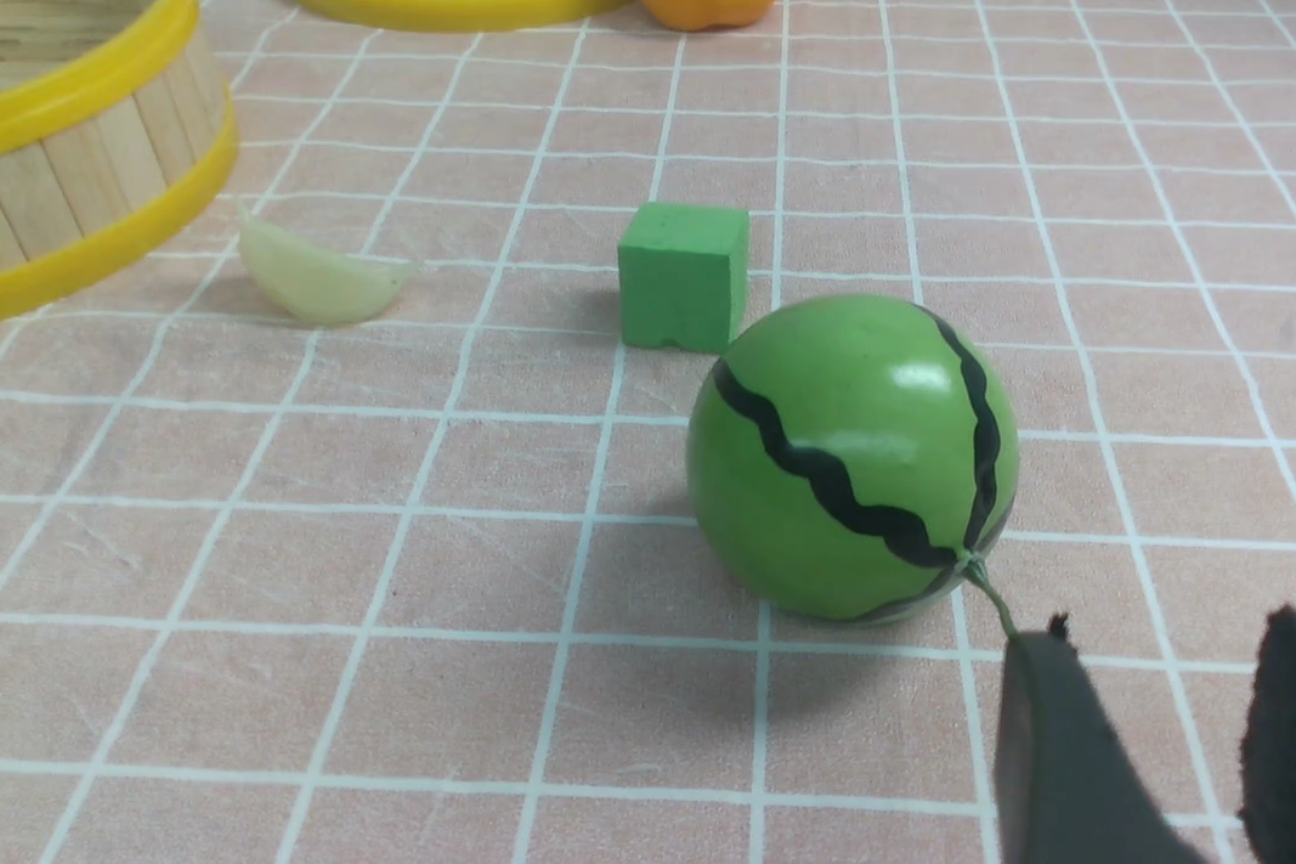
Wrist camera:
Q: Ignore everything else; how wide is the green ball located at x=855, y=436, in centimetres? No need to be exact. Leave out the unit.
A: 7
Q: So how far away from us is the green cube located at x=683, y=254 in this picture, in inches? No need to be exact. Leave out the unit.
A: 13
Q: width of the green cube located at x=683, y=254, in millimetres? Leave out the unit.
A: 38
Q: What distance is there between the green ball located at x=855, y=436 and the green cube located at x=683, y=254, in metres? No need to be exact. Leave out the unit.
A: 0.12
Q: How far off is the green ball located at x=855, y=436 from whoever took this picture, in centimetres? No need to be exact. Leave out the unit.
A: 23
